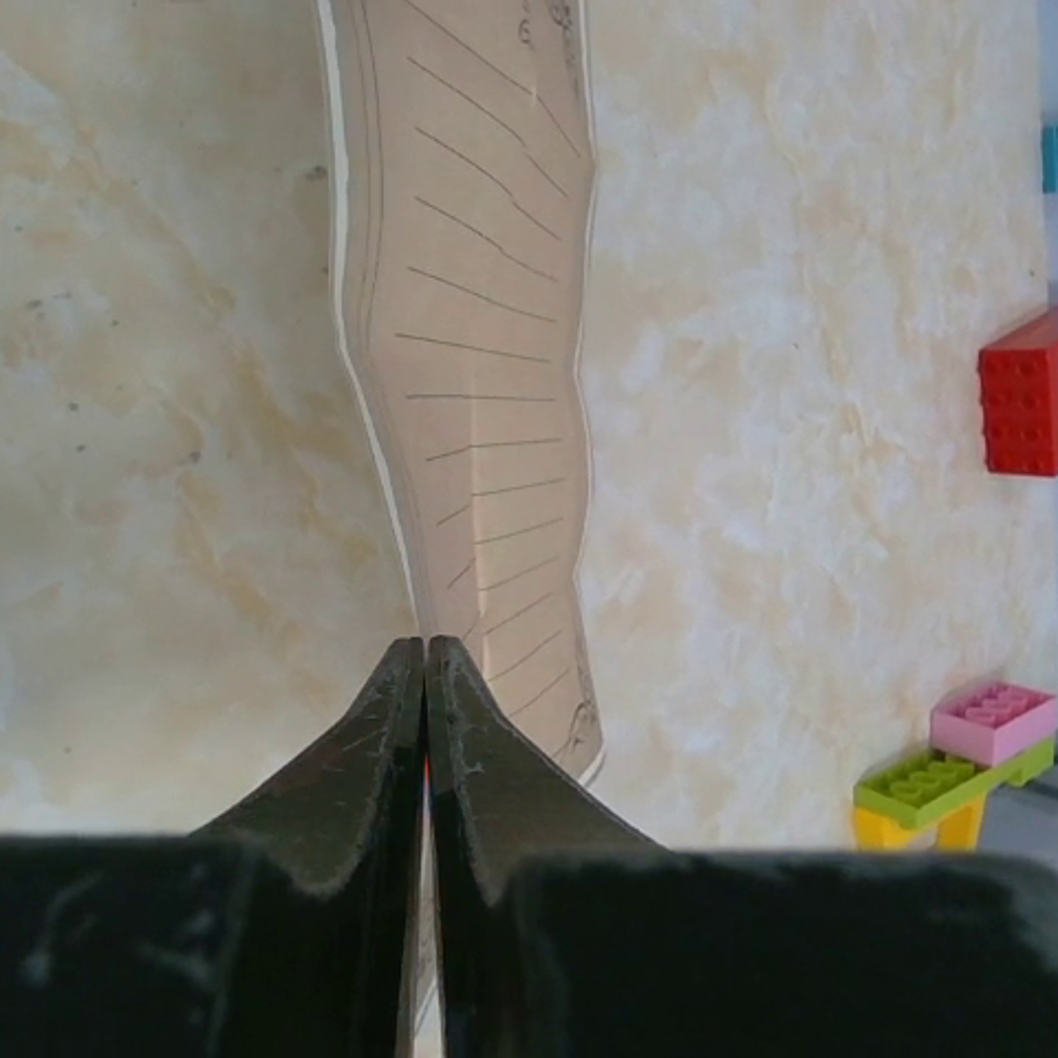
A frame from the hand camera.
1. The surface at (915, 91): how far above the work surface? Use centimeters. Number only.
0.0
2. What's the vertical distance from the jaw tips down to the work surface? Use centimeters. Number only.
12.3
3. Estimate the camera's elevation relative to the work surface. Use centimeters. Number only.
24.4
